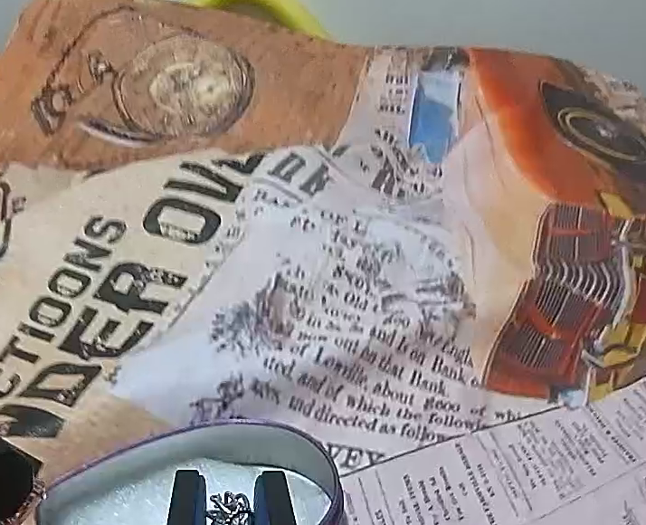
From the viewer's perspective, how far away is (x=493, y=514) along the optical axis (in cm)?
18.2

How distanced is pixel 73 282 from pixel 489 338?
0.207 m

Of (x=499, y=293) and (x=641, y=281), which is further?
(x=641, y=281)

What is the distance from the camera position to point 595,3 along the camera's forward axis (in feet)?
3.646

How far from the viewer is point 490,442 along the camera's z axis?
0.688ft

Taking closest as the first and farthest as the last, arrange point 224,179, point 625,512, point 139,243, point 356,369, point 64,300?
point 625,512 → point 356,369 → point 64,300 → point 139,243 → point 224,179

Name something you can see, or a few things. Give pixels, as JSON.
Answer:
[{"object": "small dark earring", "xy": [232, 514]}]

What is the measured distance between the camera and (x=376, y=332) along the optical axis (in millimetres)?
239

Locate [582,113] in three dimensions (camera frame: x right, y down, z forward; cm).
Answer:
(27.7, -16.4, 53.5)

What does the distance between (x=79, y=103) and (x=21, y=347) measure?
0.305m

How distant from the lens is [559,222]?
40.1 cm

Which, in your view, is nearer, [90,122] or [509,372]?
[509,372]

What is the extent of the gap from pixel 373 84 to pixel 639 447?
511 mm

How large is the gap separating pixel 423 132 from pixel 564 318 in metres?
0.308

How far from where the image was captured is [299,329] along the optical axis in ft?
0.788

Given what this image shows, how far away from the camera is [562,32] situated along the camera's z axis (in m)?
1.175

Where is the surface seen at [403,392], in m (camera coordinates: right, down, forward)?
(0.036, 0.055, 0.236)

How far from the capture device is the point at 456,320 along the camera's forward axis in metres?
0.254
